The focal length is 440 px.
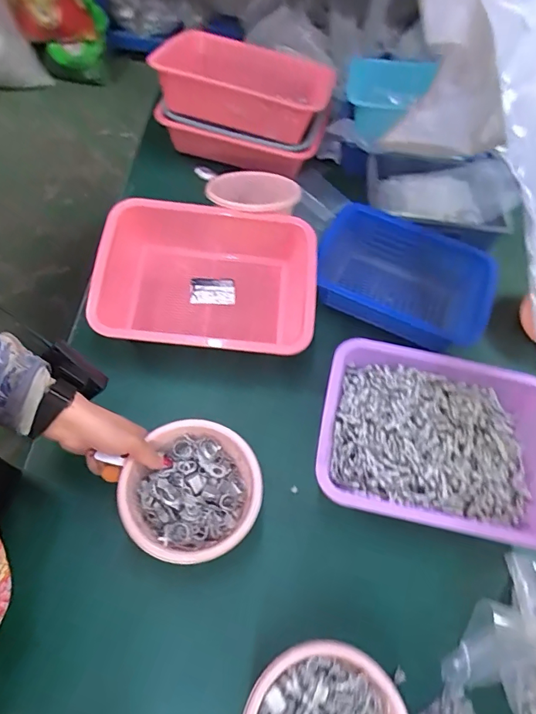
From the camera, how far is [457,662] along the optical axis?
1.619 ft

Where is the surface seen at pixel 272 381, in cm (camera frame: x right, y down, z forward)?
(0.8, 3.7, 68.3)

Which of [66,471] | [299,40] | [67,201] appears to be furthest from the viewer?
[67,201]

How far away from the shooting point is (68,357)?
47.2 centimetres

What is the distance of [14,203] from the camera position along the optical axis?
5.928ft

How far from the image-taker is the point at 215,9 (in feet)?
6.448

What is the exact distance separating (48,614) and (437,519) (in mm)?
480

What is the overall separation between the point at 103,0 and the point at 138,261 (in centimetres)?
207.4

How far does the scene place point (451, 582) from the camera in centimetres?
53.8

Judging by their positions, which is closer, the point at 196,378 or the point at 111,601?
the point at 111,601

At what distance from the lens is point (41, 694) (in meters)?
0.506

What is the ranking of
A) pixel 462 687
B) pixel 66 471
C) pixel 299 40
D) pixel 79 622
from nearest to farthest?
pixel 462 687, pixel 79 622, pixel 66 471, pixel 299 40

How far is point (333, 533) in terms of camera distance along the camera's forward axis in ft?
1.894

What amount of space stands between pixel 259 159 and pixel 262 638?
747mm

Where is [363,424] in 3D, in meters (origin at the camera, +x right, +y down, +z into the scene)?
(0.120, 0.084, 0.558)

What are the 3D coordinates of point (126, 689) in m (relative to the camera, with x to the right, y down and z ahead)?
(-0.166, 0.392, 0.523)

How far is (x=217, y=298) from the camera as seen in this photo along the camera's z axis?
69.7 centimetres

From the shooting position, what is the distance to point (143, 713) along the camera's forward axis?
51.2 cm

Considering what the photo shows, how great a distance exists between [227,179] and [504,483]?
62.6 centimetres

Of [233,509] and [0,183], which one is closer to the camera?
[233,509]

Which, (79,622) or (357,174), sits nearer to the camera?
(79,622)

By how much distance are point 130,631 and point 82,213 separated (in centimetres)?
163.8

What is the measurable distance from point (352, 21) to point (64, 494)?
6.813 ft
